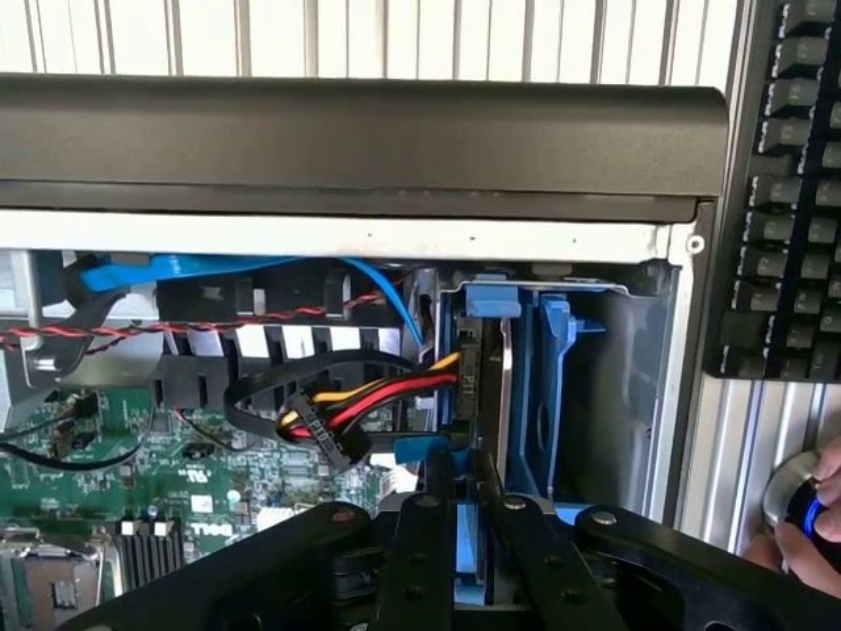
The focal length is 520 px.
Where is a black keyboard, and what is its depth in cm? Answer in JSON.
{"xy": [778, 331], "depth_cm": 28.8}
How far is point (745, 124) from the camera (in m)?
0.286
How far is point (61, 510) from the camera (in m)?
0.334
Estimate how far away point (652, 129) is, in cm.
13.7
